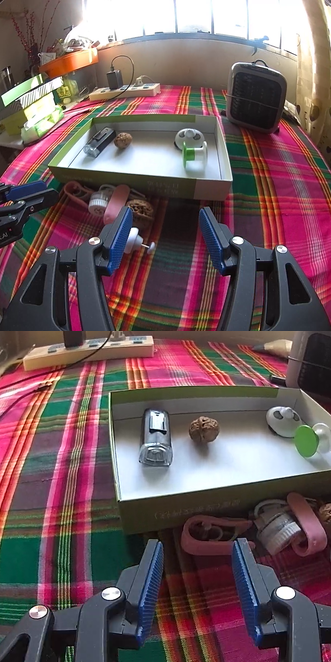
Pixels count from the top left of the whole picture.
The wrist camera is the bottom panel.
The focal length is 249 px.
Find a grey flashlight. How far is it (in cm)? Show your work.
Position in the image: (155, 442)
Edge pixels: (142, 436), (170, 439)
Apparent span = √((170 - 142)² + (439 - 436)²) = 28 px
Actual span ≈ 2.4 cm
Depth = focal length · actual span / apparent span = 249 · 2.4 / 28 = 21.3 cm
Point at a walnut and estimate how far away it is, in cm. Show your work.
Position in the image: (203, 428)
Edge pixels: (189, 427), (219, 432)
Apparent span = √((219 - 189)² + (432 - 427)²) = 30 px
Actual span ≈ 2.8 cm
Depth = focal length · actual span / apparent span = 249 · 2.8 / 30 = 23.2 cm
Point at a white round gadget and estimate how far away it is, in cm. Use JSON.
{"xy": [283, 418], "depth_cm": 26.1}
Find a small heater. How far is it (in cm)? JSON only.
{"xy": [325, 359], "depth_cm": 30.4}
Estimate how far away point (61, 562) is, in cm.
14.1
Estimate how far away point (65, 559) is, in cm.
14.3
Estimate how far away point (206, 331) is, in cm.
56.0
